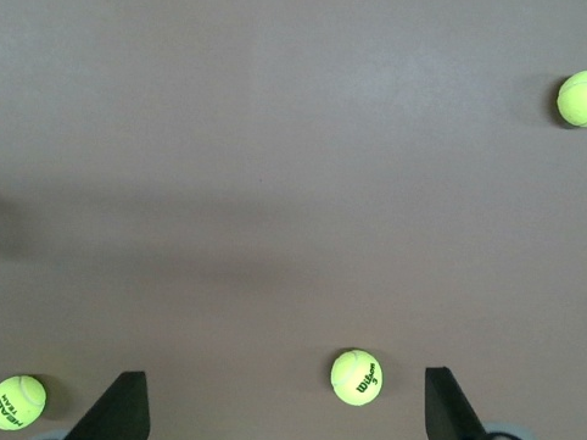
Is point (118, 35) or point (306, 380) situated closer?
point (118, 35)

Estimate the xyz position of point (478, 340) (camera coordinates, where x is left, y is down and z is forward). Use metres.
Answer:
(-0.256, 0.167, 0.644)

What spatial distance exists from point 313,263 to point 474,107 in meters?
0.291

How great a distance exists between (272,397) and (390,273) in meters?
0.247

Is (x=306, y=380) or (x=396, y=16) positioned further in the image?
(x=306, y=380)

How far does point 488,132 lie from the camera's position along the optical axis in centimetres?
58.8

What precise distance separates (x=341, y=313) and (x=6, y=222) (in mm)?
471

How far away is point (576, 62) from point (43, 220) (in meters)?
0.726

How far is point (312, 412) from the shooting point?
681 mm

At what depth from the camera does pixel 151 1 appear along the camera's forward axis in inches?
23.07

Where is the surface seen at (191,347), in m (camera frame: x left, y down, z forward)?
(0.141, 0.179, 0.673)

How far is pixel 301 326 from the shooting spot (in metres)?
0.657

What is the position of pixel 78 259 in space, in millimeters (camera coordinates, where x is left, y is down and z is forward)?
(292, 53, 659)

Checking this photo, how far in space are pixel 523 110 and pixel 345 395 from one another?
0.430 m

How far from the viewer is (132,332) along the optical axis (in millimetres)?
674

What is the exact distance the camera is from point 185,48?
59.4 centimetres

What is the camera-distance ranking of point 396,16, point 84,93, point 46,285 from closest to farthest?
point 396,16, point 84,93, point 46,285

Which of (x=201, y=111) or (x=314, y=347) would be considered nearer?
(x=201, y=111)

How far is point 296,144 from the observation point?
0.608 m

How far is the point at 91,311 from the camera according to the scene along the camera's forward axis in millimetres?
673

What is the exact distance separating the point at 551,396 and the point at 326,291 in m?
0.354

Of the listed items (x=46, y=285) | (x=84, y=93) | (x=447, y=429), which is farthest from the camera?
(x=46, y=285)

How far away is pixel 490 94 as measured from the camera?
1.900ft
